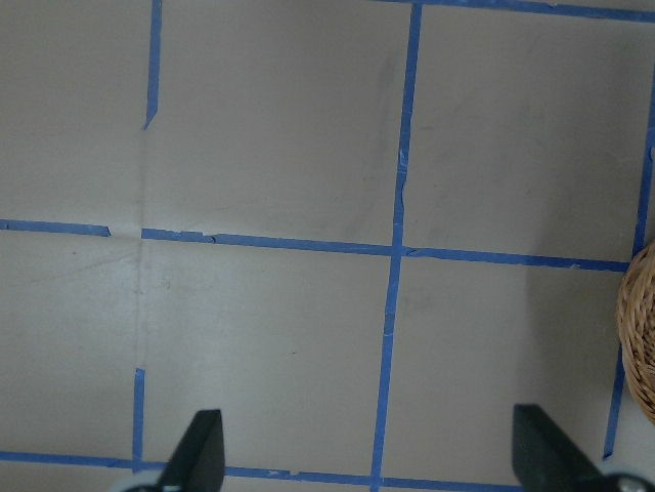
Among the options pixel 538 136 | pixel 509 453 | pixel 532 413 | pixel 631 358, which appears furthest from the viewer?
pixel 509 453

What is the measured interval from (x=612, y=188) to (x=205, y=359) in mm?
432

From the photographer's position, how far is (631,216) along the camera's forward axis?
46.1 cm

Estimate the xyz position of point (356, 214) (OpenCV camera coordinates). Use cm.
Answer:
(2.7, -3.2, 46.0)

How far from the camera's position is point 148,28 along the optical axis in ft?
1.446

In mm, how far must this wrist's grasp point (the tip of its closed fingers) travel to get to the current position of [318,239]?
309

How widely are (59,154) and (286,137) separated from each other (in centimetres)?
21.7

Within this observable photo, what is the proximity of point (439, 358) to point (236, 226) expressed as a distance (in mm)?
240

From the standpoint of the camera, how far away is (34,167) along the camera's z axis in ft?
1.488

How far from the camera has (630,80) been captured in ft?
1.464

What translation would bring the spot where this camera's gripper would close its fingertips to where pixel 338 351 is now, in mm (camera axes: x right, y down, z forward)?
(-3, 45, 314)

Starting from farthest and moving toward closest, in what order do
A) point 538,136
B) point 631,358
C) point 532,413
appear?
1. point 538,136
2. point 631,358
3. point 532,413

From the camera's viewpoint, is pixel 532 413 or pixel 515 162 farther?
pixel 515 162

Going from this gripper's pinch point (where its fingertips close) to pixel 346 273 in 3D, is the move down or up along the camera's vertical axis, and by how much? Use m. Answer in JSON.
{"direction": "up", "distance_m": 0.033}

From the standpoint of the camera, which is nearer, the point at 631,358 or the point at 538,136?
the point at 631,358

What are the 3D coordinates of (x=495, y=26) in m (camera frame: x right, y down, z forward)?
(0.155, -0.206, 0.440)

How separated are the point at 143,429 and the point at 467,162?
1.365 ft

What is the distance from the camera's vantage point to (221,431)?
0.477ft

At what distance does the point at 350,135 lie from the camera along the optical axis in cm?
45.2

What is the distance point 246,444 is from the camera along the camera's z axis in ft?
1.588

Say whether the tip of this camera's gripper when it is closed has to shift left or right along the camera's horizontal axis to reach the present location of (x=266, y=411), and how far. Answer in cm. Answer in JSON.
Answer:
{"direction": "left", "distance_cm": 7.5}

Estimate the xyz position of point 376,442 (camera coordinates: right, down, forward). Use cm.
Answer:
(4.8, 19.9, 48.5)

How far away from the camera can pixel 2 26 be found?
0.440 metres

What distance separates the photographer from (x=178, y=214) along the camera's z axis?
18.07 inches

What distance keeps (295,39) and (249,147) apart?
108 mm

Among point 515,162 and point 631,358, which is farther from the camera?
point 515,162

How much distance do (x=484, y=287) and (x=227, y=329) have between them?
0.843 feet
